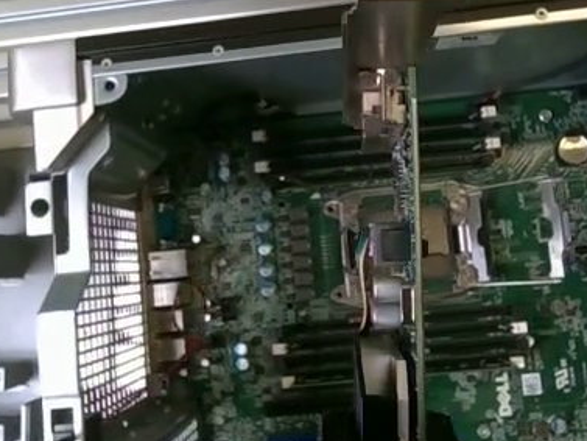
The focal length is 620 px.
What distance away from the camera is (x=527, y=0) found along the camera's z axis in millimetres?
247

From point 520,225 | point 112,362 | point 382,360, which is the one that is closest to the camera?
point 382,360

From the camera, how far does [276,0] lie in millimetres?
437

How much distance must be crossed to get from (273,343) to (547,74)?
0.780 feet

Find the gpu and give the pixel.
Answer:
(397, 232)

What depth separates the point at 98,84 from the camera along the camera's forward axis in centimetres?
27.0

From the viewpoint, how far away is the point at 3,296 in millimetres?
444

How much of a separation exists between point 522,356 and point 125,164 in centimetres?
26.0

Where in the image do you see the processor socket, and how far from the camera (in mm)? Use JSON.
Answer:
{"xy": [453, 240], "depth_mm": 387}

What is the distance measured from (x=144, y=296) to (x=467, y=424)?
0.216m

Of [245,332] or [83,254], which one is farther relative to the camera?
[245,332]

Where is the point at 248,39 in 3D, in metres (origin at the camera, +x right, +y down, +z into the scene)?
(-0.019, -0.078, 0.261)

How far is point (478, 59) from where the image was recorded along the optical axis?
32.1cm

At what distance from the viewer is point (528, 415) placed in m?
0.378

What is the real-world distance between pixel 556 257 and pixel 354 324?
0.130 meters

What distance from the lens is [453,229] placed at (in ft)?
1.272

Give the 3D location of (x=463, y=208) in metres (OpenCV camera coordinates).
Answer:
(0.108, -0.008, 0.385)

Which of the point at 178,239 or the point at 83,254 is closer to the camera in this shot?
the point at 83,254

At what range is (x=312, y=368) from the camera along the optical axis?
0.394 meters
